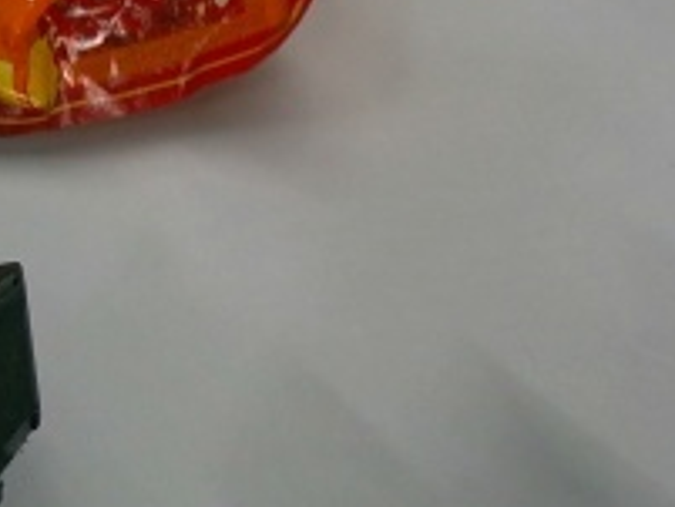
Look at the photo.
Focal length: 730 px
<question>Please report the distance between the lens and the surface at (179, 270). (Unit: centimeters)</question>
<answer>14.5 cm</answer>
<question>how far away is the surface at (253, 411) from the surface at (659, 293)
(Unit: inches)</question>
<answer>3.2 in</answer>
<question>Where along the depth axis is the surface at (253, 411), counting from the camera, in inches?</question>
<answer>5.2 in</answer>
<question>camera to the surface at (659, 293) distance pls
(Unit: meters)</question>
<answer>0.144 m</answer>
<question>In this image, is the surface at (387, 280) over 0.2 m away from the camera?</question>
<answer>no</answer>
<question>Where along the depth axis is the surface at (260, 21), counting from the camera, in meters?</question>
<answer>0.142 m</answer>
